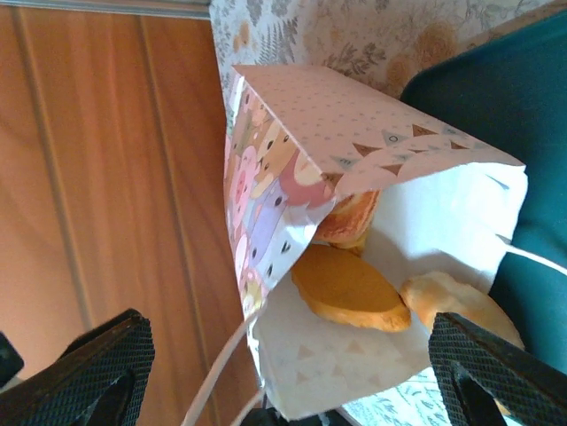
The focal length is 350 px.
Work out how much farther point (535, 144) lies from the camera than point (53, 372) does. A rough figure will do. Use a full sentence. With point (53, 372) set to zero depth, point (535, 144) sits at 15 centimeters.
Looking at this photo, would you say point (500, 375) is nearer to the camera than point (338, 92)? yes
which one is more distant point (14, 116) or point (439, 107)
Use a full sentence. Out of point (14, 116) and point (439, 107), the one further from the camera is point (14, 116).
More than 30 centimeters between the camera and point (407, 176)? no
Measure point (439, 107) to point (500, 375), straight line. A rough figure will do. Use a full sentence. distance from point (439, 107) to point (500, 375) is roughly 25 centimeters
